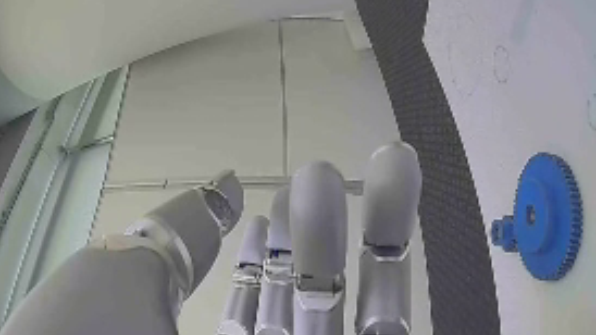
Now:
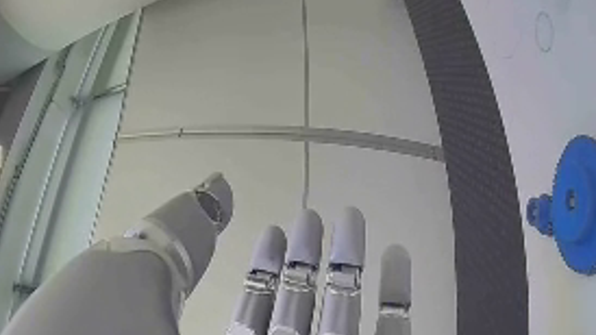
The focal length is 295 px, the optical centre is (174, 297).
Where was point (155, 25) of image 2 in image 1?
[141, 81]
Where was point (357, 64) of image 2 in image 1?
[333, 113]
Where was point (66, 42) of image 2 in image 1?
[56, 93]
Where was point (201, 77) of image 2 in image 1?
[184, 130]
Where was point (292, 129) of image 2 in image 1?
[272, 179]
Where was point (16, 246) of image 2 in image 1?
[1, 292]
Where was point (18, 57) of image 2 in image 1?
[9, 104]
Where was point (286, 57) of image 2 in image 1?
[265, 110]
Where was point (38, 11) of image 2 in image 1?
[30, 61]
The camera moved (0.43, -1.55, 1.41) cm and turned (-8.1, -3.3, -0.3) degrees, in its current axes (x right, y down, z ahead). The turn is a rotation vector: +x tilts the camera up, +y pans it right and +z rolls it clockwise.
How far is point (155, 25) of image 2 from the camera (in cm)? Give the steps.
In image 1: (141, 81)
Lens distortion: too large to triangulate
Depth ~ 125.7 cm
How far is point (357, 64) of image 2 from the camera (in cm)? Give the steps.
In image 1: (333, 113)
Lens distortion: too large to triangulate
Depth ~ 84.9 cm
